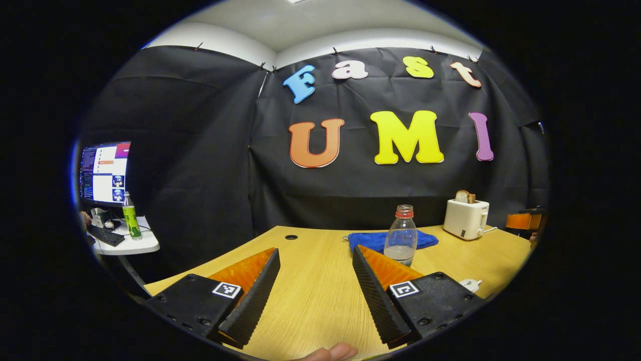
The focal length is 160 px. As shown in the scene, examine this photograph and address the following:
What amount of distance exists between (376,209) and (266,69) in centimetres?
131.6

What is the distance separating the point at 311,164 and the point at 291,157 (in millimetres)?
113

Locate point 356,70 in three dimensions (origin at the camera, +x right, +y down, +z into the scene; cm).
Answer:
(22.5, -77.7, 72.9)

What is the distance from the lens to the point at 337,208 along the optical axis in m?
0.71

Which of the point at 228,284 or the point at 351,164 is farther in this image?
the point at 351,164

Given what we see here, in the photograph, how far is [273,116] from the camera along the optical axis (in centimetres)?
81.4

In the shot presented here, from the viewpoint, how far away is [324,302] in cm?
22.6

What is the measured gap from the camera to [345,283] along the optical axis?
0.952 ft

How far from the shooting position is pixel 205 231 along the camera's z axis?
542 millimetres

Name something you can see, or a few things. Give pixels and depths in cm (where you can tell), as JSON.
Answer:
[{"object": "green bottle", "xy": [131, 215]}, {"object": "wooden table", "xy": [310, 280], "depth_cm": 30.6}, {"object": "white teapot", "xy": [471, 285]}, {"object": "clear water bottle", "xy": [403, 231]}, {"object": "monitor", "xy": [105, 172]}]

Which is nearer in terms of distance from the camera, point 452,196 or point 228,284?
point 228,284

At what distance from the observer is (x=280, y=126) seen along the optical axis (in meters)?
0.80

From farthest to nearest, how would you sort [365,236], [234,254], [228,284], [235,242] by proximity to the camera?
[235,242], [365,236], [234,254], [228,284]

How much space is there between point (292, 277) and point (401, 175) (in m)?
0.61

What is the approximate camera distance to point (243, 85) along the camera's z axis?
0.73m

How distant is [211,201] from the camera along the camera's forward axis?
23.31 inches

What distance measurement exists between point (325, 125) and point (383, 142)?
0.30 meters

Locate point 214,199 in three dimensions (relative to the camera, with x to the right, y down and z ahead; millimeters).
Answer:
(-481, 90, 604)
